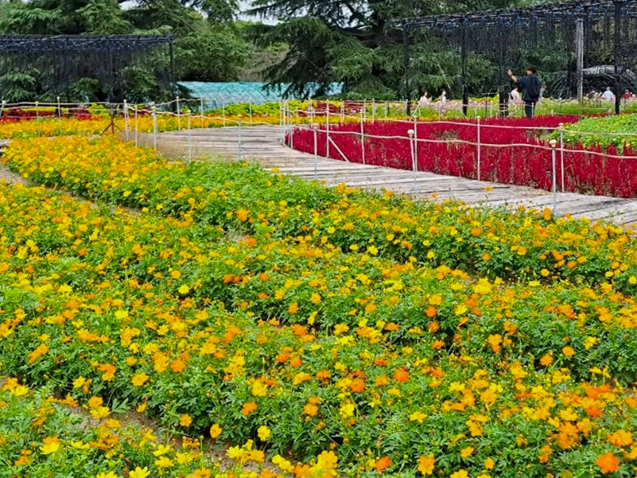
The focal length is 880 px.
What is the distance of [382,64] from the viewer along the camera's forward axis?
33428mm

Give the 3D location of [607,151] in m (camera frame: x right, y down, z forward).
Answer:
(3.96, -1.20, 12.15)

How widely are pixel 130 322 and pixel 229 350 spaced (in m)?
0.80

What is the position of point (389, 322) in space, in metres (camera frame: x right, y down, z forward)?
(0.44, 0.52, 5.45)

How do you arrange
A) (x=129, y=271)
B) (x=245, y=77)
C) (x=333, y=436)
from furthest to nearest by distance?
(x=245, y=77) > (x=129, y=271) > (x=333, y=436)

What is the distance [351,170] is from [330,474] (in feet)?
32.9

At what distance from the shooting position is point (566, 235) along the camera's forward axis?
270 inches

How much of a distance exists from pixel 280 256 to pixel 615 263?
2493 mm

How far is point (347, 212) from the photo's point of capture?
27.3 ft

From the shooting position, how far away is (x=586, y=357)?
16.4 feet

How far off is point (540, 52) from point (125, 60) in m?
17.4

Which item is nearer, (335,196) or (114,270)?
(114,270)

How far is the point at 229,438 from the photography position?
4.39 metres

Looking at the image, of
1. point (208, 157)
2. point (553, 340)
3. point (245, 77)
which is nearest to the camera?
point (553, 340)

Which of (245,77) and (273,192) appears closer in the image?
(273,192)

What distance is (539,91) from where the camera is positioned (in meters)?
21.0

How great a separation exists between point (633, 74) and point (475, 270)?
82.8ft

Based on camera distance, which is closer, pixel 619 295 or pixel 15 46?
pixel 619 295

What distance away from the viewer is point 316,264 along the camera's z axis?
668cm

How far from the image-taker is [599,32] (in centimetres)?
3496

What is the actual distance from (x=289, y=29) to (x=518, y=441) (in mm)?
31783

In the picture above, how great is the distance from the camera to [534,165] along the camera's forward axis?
11.4 metres

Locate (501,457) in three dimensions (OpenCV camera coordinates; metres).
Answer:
(0.77, 0.92, 3.73)
